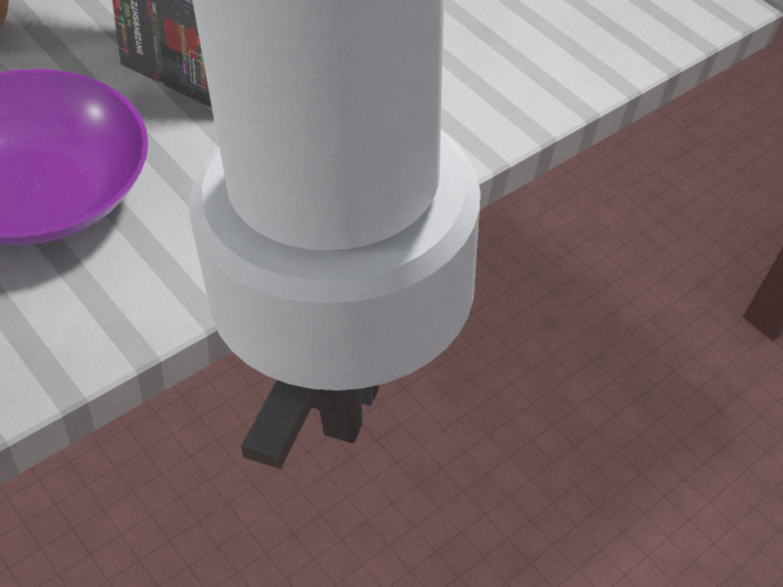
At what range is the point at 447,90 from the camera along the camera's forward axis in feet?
2.218

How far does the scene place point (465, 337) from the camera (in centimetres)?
158.5

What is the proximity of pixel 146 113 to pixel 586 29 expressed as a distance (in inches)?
12.21

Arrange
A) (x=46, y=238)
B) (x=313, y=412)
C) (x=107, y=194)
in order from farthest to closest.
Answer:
(x=313, y=412) → (x=107, y=194) → (x=46, y=238)

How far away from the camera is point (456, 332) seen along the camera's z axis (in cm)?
26.0

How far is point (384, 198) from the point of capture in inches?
8.71

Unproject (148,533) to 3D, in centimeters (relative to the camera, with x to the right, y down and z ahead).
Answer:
(-31.2, 30.8, 133.9)

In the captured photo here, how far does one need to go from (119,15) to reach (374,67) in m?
0.480

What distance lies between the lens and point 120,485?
137.8 centimetres

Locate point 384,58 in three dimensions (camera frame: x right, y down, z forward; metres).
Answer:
(-0.001, -0.044, 0.195)

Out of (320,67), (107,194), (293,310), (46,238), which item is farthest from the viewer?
(107,194)

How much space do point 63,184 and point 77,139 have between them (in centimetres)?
3.3

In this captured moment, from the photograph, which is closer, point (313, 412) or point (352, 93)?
point (352, 93)

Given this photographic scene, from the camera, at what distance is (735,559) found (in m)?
1.393

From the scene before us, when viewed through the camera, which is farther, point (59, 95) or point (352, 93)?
point (59, 95)

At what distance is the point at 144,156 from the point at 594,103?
29.5 centimetres

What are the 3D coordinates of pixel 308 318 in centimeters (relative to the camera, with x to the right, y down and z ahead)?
(-1.8, 0.6, 23.1)

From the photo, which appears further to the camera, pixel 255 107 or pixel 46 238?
pixel 46 238

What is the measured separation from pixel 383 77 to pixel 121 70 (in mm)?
501

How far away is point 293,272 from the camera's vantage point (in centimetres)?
22.8

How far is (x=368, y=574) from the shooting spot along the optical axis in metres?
1.331

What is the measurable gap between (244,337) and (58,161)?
39.3 centimetres

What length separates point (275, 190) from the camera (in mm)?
218
